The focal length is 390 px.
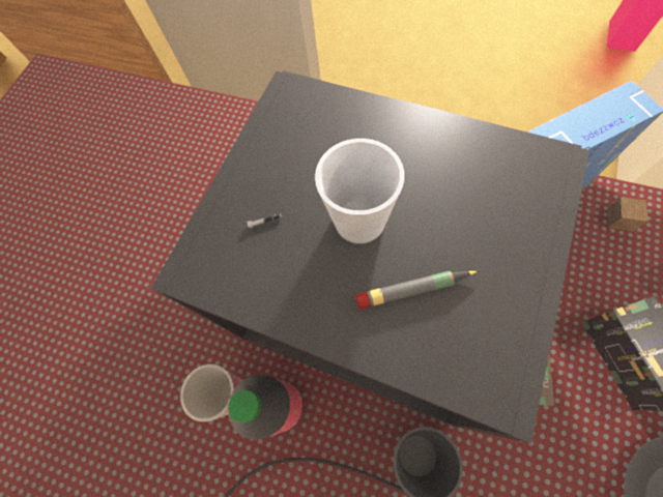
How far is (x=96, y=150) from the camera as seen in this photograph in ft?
2.515

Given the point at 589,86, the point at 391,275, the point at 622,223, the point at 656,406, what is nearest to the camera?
the point at 391,275

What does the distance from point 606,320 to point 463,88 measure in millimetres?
1447

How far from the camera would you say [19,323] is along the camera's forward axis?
2.108 feet

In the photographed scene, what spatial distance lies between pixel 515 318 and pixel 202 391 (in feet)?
1.317

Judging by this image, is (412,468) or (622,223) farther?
(622,223)

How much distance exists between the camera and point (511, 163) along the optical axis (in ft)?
1.249

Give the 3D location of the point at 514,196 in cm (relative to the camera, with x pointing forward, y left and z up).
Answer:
(36.7, -17.2, 4.9)

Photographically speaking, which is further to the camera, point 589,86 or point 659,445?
point 589,86

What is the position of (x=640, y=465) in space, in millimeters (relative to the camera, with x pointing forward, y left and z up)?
(493, -392, -275)

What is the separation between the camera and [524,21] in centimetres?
183.2

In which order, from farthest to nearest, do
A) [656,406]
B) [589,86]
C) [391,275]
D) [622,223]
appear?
[589,86], [622,223], [656,406], [391,275]

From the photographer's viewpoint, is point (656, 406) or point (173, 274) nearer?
point (173, 274)

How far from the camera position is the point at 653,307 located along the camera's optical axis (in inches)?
19.78

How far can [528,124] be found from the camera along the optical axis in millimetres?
1614

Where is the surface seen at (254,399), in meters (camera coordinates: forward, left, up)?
(0.389, 0.077, -0.151)

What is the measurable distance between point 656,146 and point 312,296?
1485mm

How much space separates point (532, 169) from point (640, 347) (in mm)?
297

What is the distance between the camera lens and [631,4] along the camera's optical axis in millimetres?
1588

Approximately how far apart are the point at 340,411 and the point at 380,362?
0.906 feet

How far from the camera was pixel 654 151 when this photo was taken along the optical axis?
4.219ft

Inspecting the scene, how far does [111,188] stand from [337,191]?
1.871 feet

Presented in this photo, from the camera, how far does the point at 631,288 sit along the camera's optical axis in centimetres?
59.1
